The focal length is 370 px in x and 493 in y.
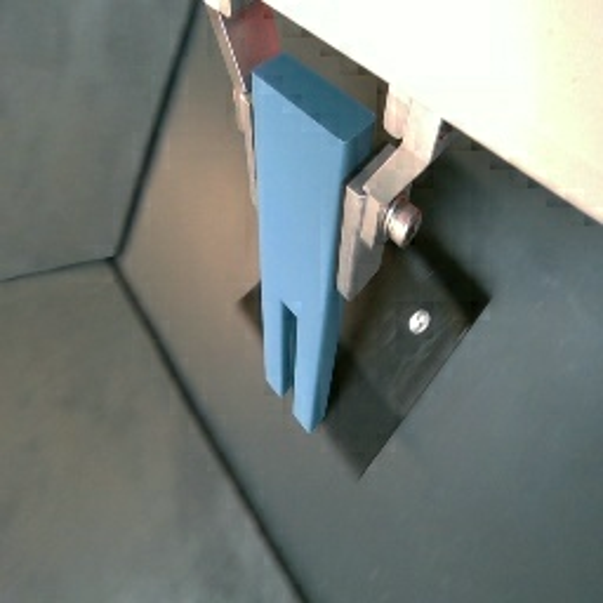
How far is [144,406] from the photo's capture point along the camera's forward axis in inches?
13.73

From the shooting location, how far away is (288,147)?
0.396ft

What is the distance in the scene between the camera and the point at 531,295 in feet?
0.639

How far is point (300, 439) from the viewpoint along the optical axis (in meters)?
0.289

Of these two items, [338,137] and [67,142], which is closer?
[338,137]

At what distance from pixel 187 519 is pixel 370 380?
0.189 metres

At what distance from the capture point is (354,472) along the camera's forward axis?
22.1 centimetres

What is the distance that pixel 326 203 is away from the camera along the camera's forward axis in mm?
119

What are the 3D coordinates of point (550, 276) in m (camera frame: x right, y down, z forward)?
(0.133, -0.010, 0.189)

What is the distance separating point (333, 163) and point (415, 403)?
6.40 inches

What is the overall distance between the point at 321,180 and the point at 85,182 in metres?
0.331

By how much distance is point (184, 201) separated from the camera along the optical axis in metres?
0.338

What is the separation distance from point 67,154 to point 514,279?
0.381 meters

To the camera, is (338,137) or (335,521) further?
(335,521)

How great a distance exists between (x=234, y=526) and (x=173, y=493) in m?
0.059

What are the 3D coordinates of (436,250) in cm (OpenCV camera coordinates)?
(8.5, -2.3, 21.9)

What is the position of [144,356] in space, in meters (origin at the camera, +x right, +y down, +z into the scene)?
(-0.150, 0.042, 0.367)

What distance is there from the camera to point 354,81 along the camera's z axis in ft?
0.781

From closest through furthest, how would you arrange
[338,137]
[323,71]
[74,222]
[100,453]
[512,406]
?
[338,137] → [512,406] → [323,71] → [100,453] → [74,222]

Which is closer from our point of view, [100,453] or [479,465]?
[479,465]

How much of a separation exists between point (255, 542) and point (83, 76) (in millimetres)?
337

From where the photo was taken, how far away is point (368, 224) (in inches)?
4.36

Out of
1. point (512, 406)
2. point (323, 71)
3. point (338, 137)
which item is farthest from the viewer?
point (323, 71)
